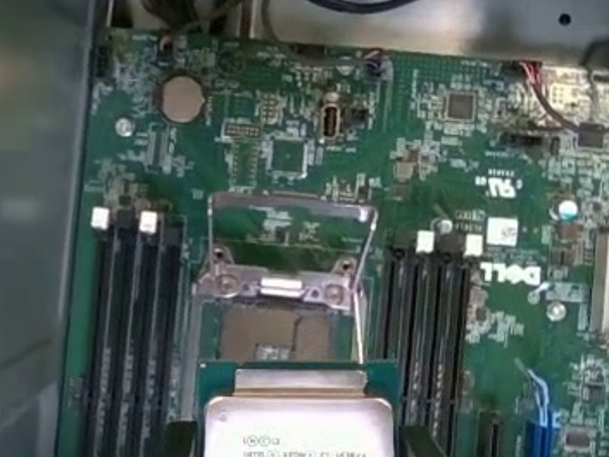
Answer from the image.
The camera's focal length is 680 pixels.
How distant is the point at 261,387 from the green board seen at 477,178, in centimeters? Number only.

19.3

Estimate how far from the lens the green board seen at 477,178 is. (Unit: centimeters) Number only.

30.4

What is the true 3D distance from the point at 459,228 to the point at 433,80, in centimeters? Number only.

6.6

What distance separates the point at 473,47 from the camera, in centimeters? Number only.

31.6

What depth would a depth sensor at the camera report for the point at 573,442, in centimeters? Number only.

31.1

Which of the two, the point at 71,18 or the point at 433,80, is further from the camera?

point at 433,80

